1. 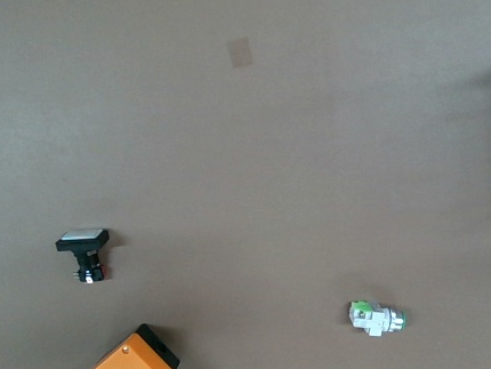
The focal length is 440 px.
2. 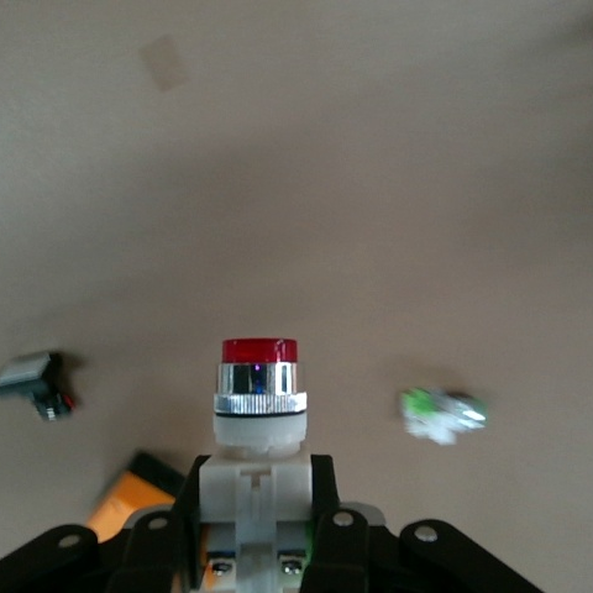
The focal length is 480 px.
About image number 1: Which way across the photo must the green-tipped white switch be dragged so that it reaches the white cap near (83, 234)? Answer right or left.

Left.

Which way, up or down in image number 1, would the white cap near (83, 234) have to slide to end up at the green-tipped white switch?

Down.

